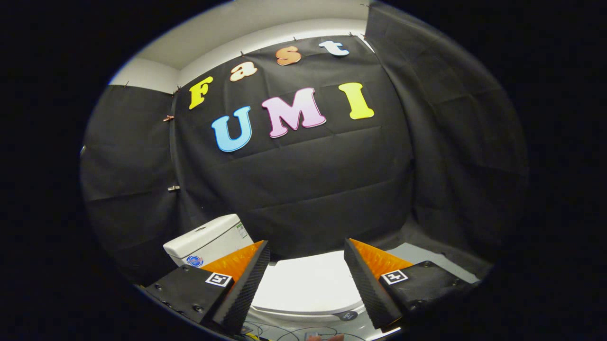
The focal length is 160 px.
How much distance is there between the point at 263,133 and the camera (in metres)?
0.915

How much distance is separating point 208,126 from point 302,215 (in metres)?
1.022

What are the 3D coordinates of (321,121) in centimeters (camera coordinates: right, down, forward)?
(8.9, -38.6, 88.7)

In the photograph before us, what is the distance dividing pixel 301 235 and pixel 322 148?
26.60 inches

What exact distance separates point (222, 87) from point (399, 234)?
1995mm

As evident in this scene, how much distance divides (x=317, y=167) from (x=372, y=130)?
0.443m

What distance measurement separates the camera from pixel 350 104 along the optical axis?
0.873m

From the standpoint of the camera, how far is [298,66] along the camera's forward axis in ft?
2.876

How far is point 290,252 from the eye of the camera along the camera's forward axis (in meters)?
1.027

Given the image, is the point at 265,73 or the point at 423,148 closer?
the point at 423,148

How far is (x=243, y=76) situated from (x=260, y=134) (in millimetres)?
660

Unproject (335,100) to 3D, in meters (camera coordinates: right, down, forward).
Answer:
(0.182, -0.565, 0.876)

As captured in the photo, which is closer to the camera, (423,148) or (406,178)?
(423,148)

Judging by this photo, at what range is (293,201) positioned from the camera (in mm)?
959

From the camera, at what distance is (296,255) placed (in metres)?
1.030

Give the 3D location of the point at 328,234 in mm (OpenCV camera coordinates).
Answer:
(149, 453, 995)

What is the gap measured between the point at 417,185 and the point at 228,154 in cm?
135.5

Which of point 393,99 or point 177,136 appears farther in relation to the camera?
point 177,136

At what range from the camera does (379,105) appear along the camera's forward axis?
0.862m

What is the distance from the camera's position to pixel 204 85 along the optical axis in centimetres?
94.3

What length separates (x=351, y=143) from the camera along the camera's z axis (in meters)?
0.892
